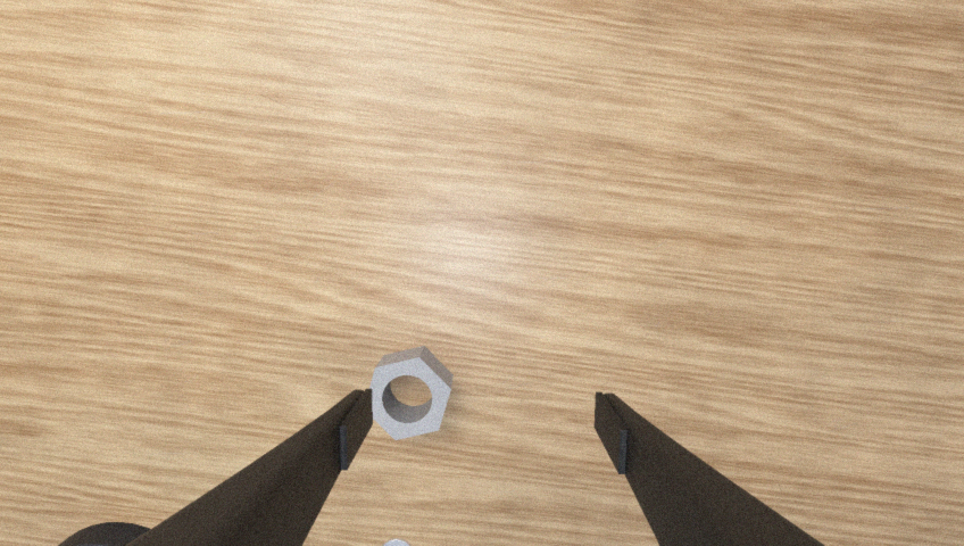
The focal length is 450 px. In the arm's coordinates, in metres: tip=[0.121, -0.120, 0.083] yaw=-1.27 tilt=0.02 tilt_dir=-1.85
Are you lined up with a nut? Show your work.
Nut: pixel (401, 413)
Where the gripper would land: (481, 320)
Error right in the picture ≈ -0.041 m
Error up in the picture ≈ -0.047 m
Picture right, in the arm's axes = (cos(yaw), sin(yaw)) = (cos(-1.27), sin(-1.27)) = (0.296, -0.955)
Picture up, in the arm's axes = (-sin(yaw), cos(yaw)) = (0.955, 0.296)
Move = error right × picture right + error up × picture up = -0.041 × (0.296, -0.955) + (-0.047) × (0.955, 0.296) = (-0.057, 0.025) m
Target = tip + move = (0.121, -0.120) + (-0.057, 0.025) = (0.064, -0.095) m
Length of the move = √((-0.057)² + 0.025²) = 0.062 m
Lined up (within 0.02 m)? 0.062 ≥ 0.02, so no
